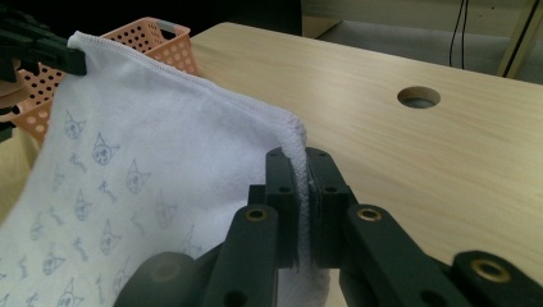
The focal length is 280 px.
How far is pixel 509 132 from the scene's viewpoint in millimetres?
284

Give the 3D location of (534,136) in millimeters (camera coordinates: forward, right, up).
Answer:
(274, 261, 17)

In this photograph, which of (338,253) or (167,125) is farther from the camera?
(167,125)

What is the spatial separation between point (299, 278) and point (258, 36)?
0.60m

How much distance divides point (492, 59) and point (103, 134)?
158.8cm

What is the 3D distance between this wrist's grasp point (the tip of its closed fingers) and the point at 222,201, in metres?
0.06

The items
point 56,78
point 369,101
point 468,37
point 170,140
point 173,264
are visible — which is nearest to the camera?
point 173,264

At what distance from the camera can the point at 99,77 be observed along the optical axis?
0.815ft

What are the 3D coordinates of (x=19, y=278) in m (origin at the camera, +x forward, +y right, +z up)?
(0.221, -0.200, -0.100)

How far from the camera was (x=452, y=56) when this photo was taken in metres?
1.34

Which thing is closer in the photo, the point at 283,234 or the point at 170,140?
the point at 283,234

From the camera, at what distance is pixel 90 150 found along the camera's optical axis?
23.5 centimetres

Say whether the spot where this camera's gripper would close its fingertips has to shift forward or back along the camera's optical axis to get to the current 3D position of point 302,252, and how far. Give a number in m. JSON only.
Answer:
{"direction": "back", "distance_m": 0.023}

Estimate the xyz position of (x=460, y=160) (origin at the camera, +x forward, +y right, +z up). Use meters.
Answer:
(0.271, 0.186, -0.007)

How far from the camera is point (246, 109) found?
156mm

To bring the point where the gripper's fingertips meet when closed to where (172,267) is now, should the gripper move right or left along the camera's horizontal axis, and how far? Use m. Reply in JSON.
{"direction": "left", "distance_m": 0.029}

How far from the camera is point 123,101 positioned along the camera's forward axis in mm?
228

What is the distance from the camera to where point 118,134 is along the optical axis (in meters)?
0.22

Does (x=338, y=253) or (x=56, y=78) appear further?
(x=56, y=78)

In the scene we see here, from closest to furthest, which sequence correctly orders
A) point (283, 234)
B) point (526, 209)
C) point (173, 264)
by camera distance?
point (173, 264), point (283, 234), point (526, 209)

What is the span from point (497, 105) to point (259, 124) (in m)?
0.32

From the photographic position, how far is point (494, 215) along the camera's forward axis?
226 mm

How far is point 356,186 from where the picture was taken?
0.902 feet

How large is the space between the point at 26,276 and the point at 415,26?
62.20 inches

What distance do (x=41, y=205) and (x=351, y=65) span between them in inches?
16.73

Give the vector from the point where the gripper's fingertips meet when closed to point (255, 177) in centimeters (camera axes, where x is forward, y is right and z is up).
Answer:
(3.1, -1.7, -0.6)

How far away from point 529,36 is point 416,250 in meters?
1.48
